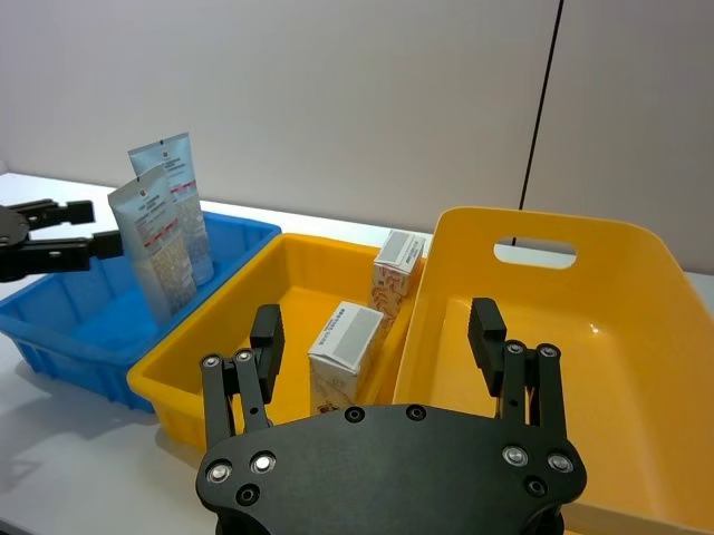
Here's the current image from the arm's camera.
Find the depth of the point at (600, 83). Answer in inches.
19.2 in

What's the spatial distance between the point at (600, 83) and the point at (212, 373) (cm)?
52.7 cm

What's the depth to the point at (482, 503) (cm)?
9.9 cm

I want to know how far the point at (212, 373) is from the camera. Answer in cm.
14.9 cm

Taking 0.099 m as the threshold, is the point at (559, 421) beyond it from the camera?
yes

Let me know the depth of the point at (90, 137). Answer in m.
0.760 m

